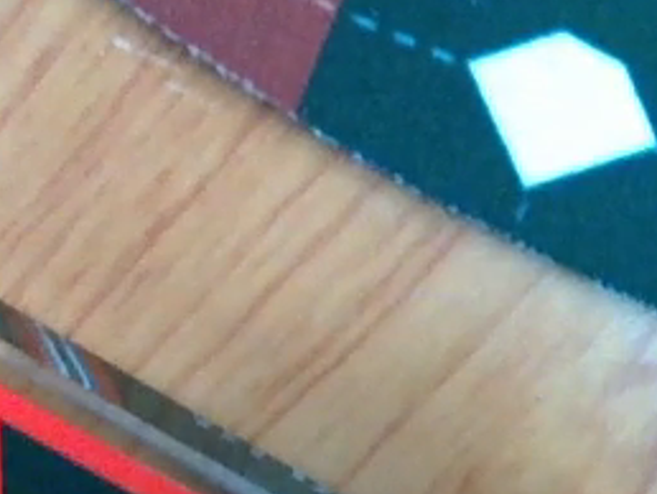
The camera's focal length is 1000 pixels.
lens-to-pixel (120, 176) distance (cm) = 8.5
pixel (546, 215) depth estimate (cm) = 8.7
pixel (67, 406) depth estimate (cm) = 8.0
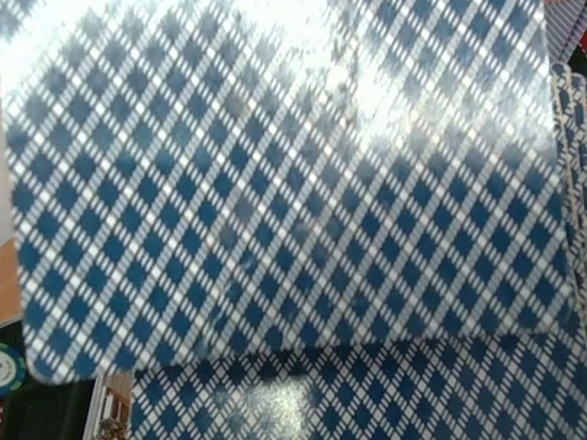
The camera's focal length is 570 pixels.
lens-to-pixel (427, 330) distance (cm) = 6.3
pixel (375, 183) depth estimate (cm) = 6.5
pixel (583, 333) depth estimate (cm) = 6.5
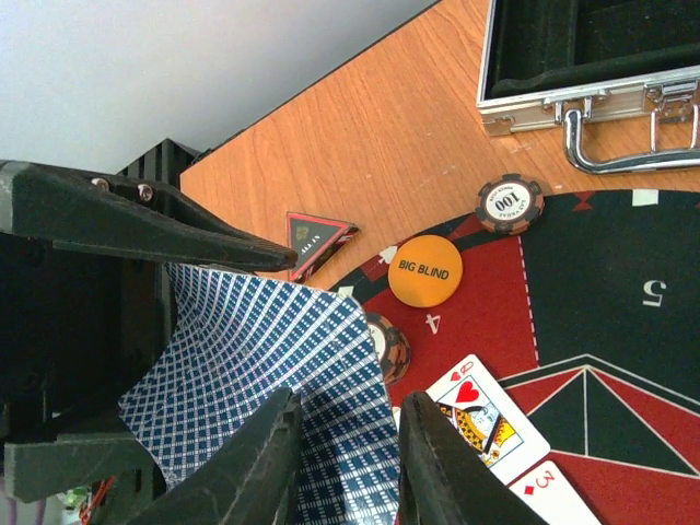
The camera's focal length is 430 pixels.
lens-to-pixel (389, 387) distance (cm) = 26.1
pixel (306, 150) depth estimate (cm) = 37.9
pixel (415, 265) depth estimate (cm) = 27.9
